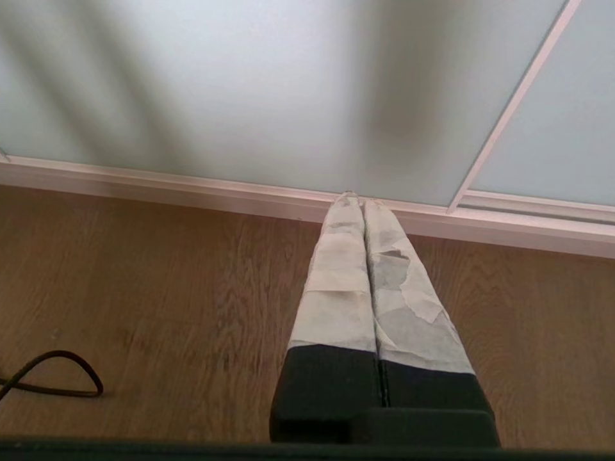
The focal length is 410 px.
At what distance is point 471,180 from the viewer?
2.037ft

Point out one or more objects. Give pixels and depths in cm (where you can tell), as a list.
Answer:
- wooden floor (164, 288): 71.2 cm
- black cable (30, 378)

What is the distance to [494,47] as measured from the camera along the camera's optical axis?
1.381 feet

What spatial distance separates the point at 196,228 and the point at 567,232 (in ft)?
2.175

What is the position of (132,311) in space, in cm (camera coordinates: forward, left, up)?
(69.5, 29.1, -13.6)

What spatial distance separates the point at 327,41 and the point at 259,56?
8.4 centimetres

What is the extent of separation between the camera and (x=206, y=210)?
30.65 inches

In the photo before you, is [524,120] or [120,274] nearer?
[524,120]

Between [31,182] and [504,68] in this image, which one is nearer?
[504,68]

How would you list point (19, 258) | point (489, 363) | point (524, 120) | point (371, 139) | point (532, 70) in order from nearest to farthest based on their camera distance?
point (532, 70) < point (524, 120) < point (371, 139) < point (489, 363) < point (19, 258)

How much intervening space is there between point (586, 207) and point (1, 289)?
98.7 centimetres

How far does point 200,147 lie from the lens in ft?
2.133

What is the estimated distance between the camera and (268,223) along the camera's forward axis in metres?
0.767

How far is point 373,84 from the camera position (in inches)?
19.14

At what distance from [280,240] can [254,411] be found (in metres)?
0.289

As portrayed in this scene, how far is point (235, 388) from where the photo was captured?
638 millimetres

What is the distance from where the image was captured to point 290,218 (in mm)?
770

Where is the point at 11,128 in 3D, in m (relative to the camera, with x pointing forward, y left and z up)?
(0.672, 0.475, 0.164)
